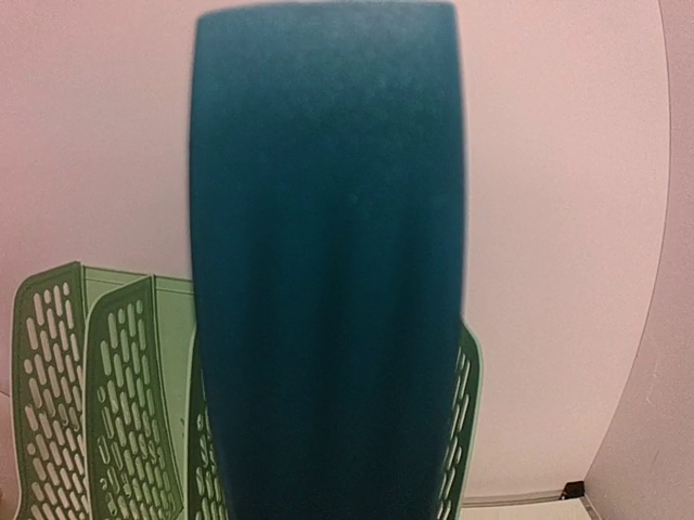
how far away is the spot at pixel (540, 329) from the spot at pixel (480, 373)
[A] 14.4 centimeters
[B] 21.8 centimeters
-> [B] 21.8 centimeters
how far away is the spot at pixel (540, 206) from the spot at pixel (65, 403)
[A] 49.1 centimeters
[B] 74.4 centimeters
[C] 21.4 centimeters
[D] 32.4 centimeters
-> [A] 49.1 centimeters
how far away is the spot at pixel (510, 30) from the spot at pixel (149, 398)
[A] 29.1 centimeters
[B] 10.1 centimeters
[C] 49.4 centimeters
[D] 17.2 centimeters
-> [C] 49.4 centimeters
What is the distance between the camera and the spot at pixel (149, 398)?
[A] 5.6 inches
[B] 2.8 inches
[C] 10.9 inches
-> [C] 10.9 inches
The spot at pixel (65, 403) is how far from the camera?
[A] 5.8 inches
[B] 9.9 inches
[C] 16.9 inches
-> [B] 9.9 inches
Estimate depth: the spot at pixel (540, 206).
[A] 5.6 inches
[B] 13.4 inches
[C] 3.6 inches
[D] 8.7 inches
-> [B] 13.4 inches
